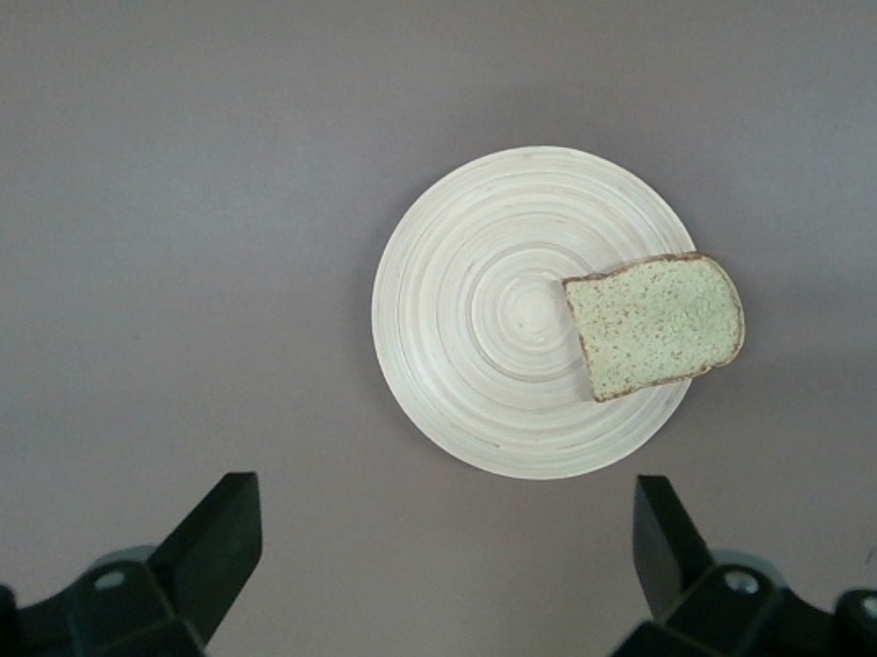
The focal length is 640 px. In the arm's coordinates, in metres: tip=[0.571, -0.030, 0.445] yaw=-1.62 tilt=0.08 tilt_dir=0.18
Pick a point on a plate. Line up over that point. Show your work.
Plate: at (476, 343)
Going straight down, the gripper lands at: (486, 334)
Gap right in the picture ≈ -0.010 m
Gap up in the picture ≈ -0.008 m
Picture right, in the arm's axes = (cos(yaw), sin(yaw)) = (cos(-1.62), sin(-1.62)) = (-0.049, -0.999)
Picture up, in the arm's axes = (-sin(yaw), cos(yaw)) = (0.999, -0.049)
Move = gap right * picture right + gap up * picture up = -0.010 * (-0.049, -0.999) + (-0.008) * (0.999, -0.049) = (-0.008, 0.010) m
New position = tip + move = (0.571, -0.030) + (-0.008, 0.010) = (0.563, -0.020) m
Length of the move = sqrt((-0.008)^2 + 0.010^2) = 0.013 m
Lined up to begin with (within 0.02 m)? 0.013 < 0.02, so yes
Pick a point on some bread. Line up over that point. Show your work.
Bread: at (658, 321)
Going straight down, the gripper lands at: (486, 334)
Gap right in the picture ≈ 0.153 m
Gap up in the picture ≈ 0.014 m
Picture right, in the arm's axes = (cos(yaw), sin(yaw)) = (cos(-1.62), sin(-1.62)) = (-0.049, -0.999)
Picture up, in the arm's axes = (-sin(yaw), cos(yaw)) = (0.999, -0.049)
Move = gap right * picture right + gap up * picture up = 0.153 * (-0.049, -0.999) + 0.014 * (0.999, -0.049) = (0.006, -0.154) m
New position = tip + move = (0.571, -0.030) + (0.006, -0.154) = (0.577, -0.184) m
Length of the move = sqrt(0.006^2 + (-0.154)^2) = 0.154 m
Lined up to begin with (within 0.02 m)? 0.154 >= 0.02, so no
